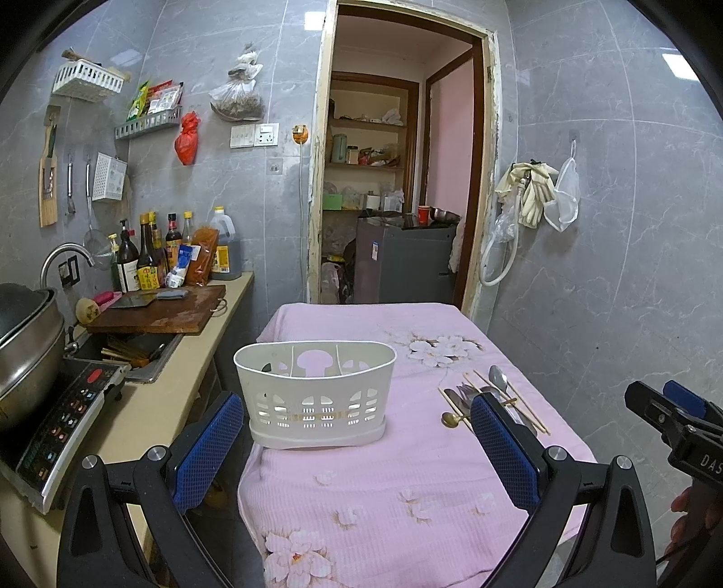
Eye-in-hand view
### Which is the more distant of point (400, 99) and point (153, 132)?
Point (400, 99).

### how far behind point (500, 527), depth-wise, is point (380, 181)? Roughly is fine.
198 centimeters.

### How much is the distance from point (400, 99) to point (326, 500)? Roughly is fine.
266 centimeters.

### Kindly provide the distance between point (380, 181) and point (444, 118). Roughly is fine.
82 centimeters.

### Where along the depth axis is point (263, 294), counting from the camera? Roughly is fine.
102 centimeters.

